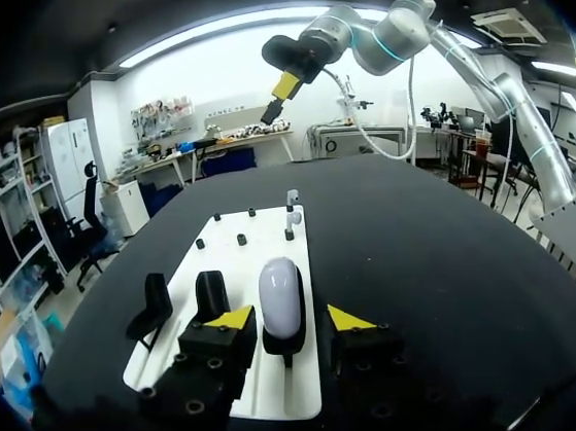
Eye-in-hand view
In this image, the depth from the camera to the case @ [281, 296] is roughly 12.2 centimetres.
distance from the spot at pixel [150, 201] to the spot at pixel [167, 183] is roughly 46.1 centimetres
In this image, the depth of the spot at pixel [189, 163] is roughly 272.4 centimetres.
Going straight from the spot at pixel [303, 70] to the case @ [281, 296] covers 31.0 centimetres.
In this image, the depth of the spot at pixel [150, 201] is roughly 255.1 centimetres.
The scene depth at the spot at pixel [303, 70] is 27.6 centimetres.
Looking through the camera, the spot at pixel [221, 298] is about 15.2 centimetres away.
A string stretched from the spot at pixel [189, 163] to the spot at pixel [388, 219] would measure 295.6 centimetres.
